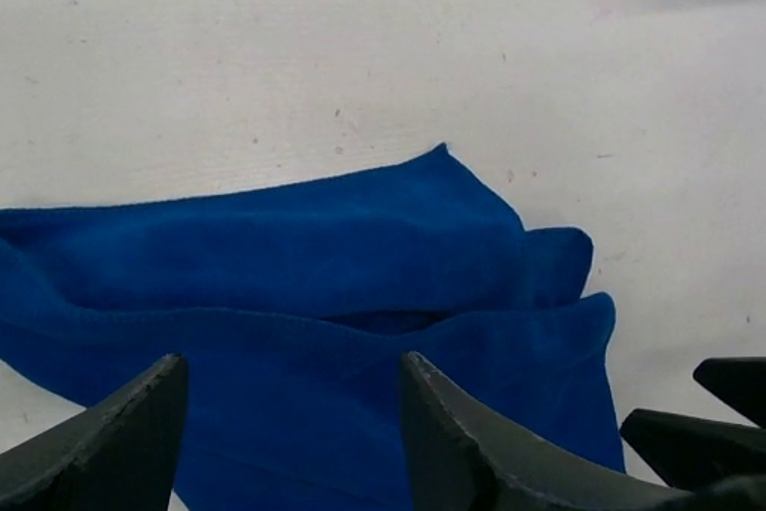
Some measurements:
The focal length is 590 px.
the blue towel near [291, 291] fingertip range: 4.4in
